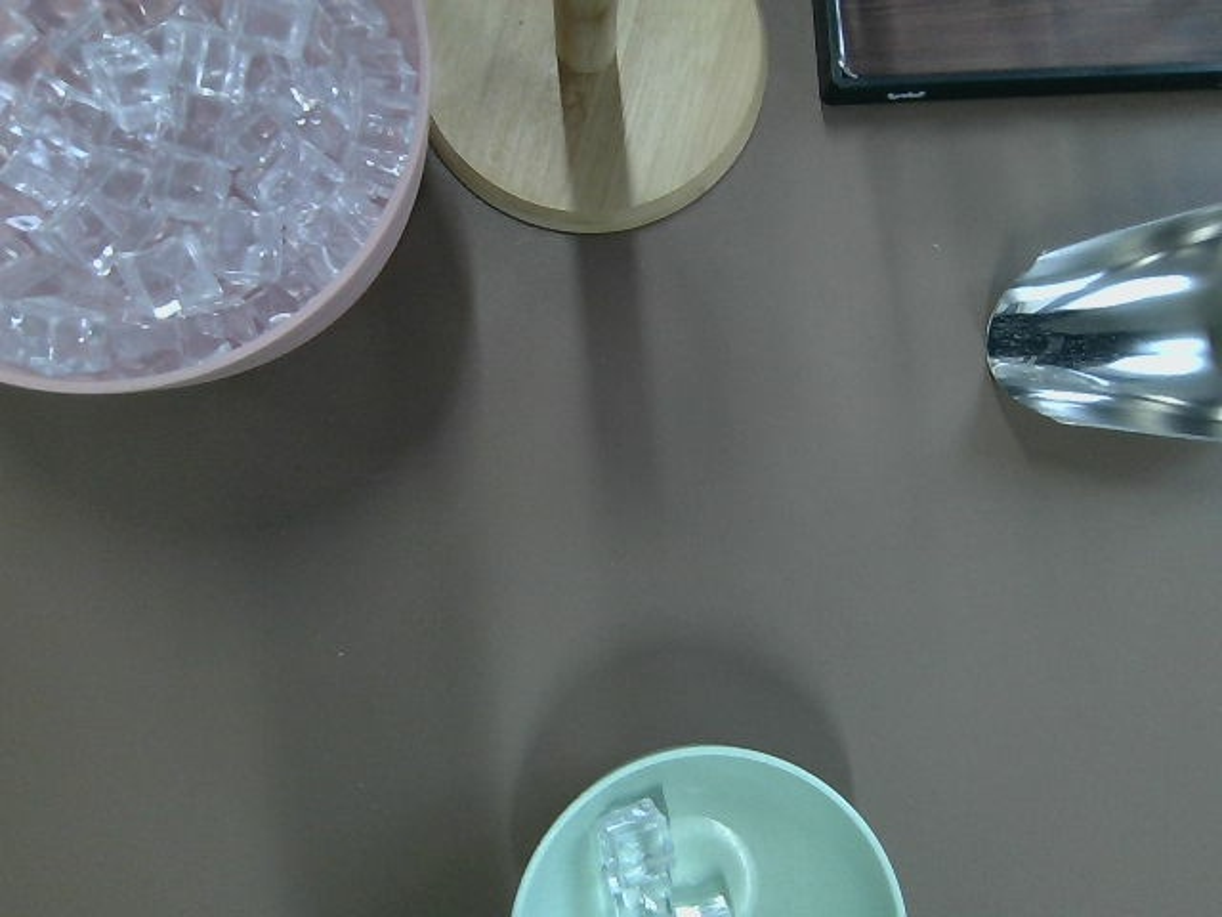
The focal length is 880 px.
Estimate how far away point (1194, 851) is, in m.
0.36
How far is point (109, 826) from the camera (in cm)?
34.7
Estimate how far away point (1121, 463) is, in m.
0.37
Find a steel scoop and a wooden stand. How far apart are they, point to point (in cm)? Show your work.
Steel scoop: pixel (1117, 346), depth ≈ 35.6 cm
Wooden stand: pixel (602, 117), depth ≈ 36.3 cm
Gap in the image plane ≈ 22.9 cm
Depth gap = 36.3 - 35.6 = 0.7 cm
Distance = √(gap in the image plane² + depth gap²) = √(22.9² + 0.7²) = 22.9 cm
